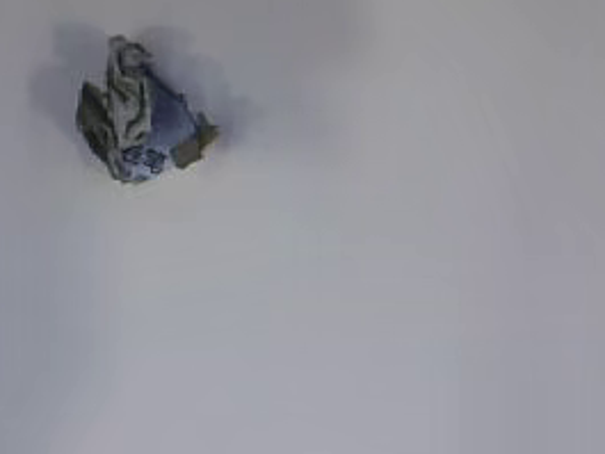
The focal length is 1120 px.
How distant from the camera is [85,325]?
321mm

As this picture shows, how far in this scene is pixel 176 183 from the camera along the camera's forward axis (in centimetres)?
32.6

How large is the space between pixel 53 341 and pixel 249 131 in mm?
83

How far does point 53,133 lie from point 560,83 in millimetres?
149

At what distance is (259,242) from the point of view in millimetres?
327

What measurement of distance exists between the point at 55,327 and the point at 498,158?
13.9 centimetres

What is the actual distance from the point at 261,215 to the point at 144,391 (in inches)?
2.42

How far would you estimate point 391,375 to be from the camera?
32.9 centimetres

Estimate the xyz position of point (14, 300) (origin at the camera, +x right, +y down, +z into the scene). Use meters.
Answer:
(-0.083, 0.021, 0.320)

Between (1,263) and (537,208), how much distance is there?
0.518 feet

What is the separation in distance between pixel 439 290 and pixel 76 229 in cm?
10.8

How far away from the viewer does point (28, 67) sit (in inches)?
12.73

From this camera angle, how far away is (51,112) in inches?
12.73

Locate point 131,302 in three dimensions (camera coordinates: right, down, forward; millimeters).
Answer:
(-50, 22, 323)

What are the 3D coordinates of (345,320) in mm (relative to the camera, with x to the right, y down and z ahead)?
(13, 28, 329)

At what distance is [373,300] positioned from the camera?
330 mm

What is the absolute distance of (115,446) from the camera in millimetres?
321

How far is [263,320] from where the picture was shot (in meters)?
0.326
